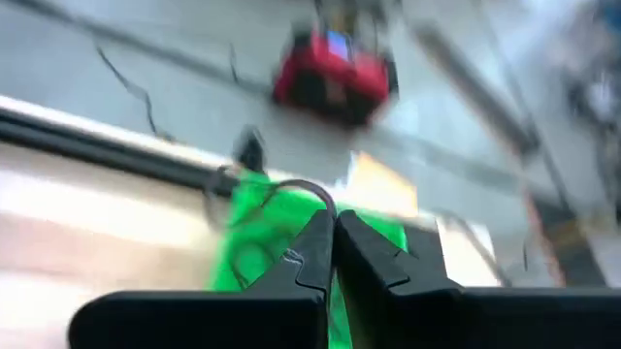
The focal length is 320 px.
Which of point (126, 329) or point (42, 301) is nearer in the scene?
point (126, 329)

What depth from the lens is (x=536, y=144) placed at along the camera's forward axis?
8.556 ft

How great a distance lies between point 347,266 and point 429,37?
3.278 meters

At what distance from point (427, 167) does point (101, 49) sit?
1757 millimetres

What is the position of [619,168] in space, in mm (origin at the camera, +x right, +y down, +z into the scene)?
(2935, -30, 2960)

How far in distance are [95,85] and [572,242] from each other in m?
2.847

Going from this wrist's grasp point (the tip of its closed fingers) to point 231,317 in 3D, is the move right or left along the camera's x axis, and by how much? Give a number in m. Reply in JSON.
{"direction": "left", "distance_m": 0.019}

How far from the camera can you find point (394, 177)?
1.699 meters

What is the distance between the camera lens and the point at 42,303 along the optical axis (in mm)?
207

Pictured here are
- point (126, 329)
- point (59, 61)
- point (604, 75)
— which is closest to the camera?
point (126, 329)

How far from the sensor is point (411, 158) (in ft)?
6.067

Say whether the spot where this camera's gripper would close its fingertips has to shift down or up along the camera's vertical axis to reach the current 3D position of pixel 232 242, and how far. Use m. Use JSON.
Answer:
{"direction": "down", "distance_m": 0.040}

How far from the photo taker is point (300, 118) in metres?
1.620

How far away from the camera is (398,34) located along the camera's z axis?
2.667 metres

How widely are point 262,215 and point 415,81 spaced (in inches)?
92.47

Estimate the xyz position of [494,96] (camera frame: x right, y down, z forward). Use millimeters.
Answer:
(1656, -670, 2801)

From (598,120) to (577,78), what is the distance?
0.756 meters

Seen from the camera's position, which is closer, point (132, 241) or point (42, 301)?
point (42, 301)

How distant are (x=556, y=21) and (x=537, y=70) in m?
1.436

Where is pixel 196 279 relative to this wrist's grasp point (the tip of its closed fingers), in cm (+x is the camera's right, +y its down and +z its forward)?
(-10.0, 6.8, 14.3)

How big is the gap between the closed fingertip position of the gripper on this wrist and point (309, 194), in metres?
0.165

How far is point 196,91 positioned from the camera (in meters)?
1.460

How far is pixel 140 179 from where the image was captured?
277mm

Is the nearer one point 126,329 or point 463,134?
point 126,329

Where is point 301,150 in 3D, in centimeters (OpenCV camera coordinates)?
(-3.6, -10.0, 152.0)

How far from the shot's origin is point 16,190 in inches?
9.28

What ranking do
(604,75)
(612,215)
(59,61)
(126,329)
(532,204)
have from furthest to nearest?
(604,75) > (612,215) > (532,204) > (59,61) > (126,329)
